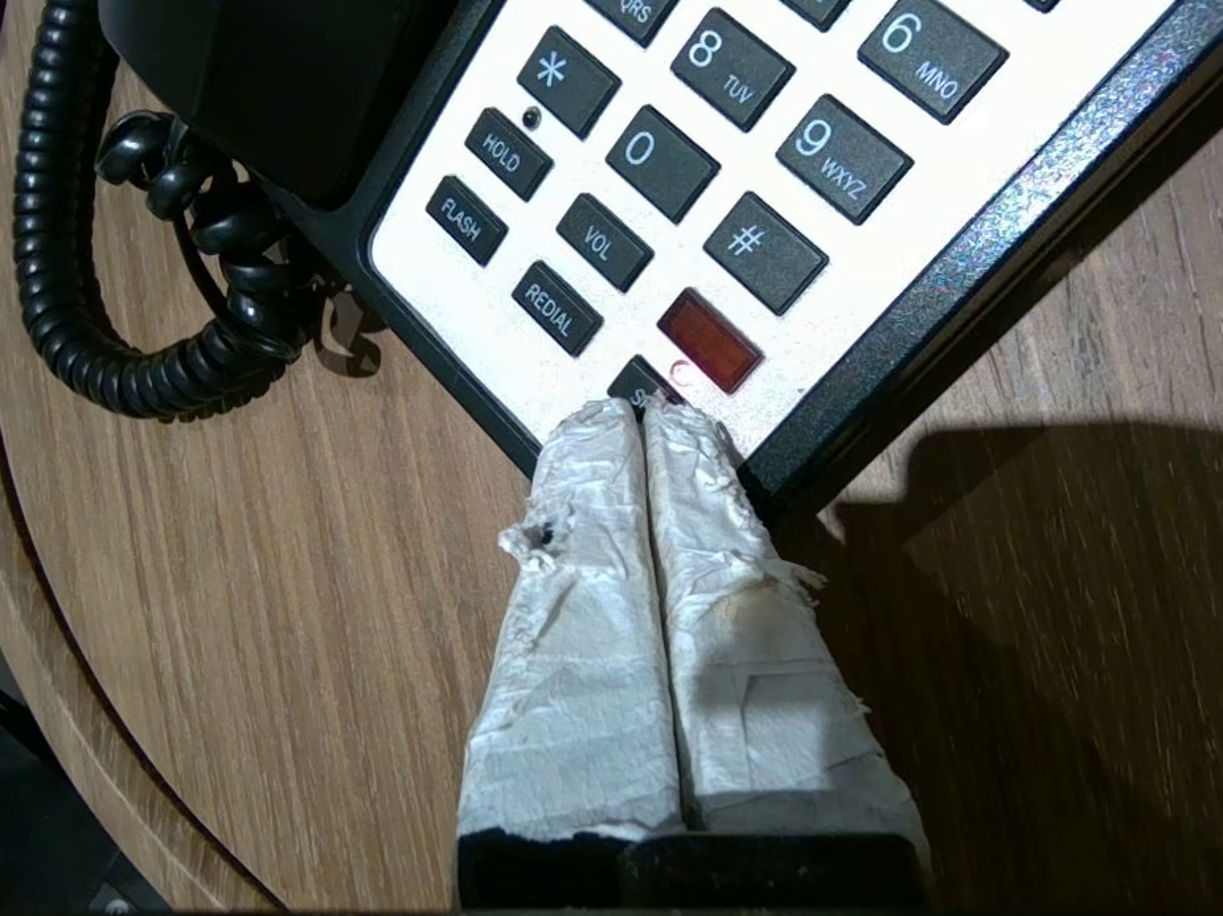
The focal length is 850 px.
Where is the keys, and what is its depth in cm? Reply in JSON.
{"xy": [667, 160], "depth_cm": 11.9}
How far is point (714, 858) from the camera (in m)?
0.065
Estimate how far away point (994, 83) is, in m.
0.099
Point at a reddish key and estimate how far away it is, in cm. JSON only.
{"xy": [709, 340], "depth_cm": 12.0}
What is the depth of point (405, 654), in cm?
18.6
